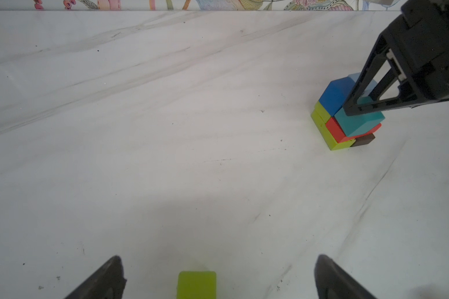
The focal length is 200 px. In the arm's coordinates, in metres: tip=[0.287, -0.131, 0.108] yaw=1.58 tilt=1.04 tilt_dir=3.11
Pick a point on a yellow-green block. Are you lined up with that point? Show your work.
Yellow-green block: at (196, 289)
Going straight down, the gripper lands at: (211, 277)
Error right in the picture: about -0.011 m
Error up in the picture: about -0.008 m
Picture right, in the arm's axes = (cos(yaw), sin(yaw)) = (cos(1.58), sin(1.58)) = (-0.009, 1.000)
Picture up, in the arm's axes = (-sin(yaw), cos(yaw)) = (-1.000, -0.009)
Move = error right * picture right + error up * picture up = -0.011 * (-0.009, 1.000) + (-0.008) * (-1.000, -0.009) = (0.008, -0.011) m
New position = tip + move = (0.287, -0.131) + (0.008, -0.011) = (0.295, -0.142) m
Length of the move = sqrt(0.008^2 + (-0.011)^2) = 0.014 m
Lined up (within 0.02 m)? 0.014 < 0.02, so yes
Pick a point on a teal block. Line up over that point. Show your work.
Teal block: at (357, 125)
Going straight down, the gripper lands at: (211, 277)
Error right in the picture: about 0.164 m
Error up in the picture: about 0.140 m
Picture right, in the arm's axes = (cos(yaw), sin(yaw)) = (cos(1.58), sin(1.58)) = (-0.009, 1.000)
Picture up, in the arm's axes = (-sin(yaw), cos(yaw)) = (-1.000, -0.009)
Move = error right * picture right + error up * picture up = 0.164 * (-0.009, 1.000) + 0.140 * (-1.000, -0.009) = (-0.141, 0.163) m
New position = tip + move = (0.287, -0.131) + (-0.141, 0.163) = (0.146, 0.032) m
Length of the move = sqrt((-0.141)^2 + 0.163^2) = 0.216 m
Lined up to begin with (within 0.02 m)? 0.216 >= 0.02, so no
